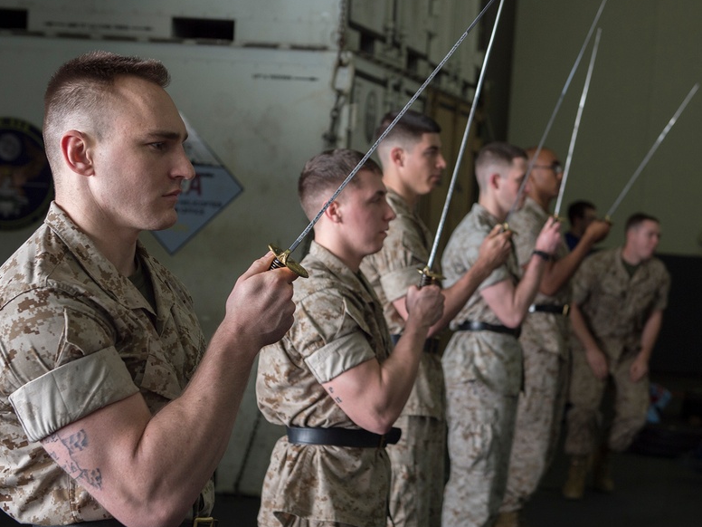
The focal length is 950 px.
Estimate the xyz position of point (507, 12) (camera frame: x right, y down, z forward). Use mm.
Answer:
(1731, -2784, 10519)

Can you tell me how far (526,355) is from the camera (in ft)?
15.5

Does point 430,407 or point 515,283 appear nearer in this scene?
point 430,407

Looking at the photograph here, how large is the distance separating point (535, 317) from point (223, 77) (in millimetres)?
1961

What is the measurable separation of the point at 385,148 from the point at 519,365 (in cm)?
107

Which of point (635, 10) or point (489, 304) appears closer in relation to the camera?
point (489, 304)

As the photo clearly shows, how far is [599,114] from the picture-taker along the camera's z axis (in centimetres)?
1069

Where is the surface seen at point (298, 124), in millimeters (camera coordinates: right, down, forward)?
(-260, -682, 4670)

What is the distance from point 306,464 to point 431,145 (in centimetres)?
157

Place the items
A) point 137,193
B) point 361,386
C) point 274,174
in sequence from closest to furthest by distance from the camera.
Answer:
point 137,193 < point 361,386 < point 274,174

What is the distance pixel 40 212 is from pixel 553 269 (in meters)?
2.62

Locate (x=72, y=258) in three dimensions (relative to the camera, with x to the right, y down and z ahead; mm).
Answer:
(-419, -7, 1435)

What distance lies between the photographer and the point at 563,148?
10.8 meters

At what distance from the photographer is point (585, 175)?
35.3 ft

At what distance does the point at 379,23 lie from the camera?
5.08 m

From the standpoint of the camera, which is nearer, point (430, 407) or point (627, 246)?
point (430, 407)

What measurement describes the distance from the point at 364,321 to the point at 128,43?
9.54 feet

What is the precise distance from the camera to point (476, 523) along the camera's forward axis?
149 inches

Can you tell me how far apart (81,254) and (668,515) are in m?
4.54

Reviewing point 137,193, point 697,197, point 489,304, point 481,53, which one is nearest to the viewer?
point 137,193

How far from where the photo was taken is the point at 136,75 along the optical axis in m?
1.51

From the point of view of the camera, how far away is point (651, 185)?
10540 millimetres

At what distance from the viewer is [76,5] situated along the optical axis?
188 inches
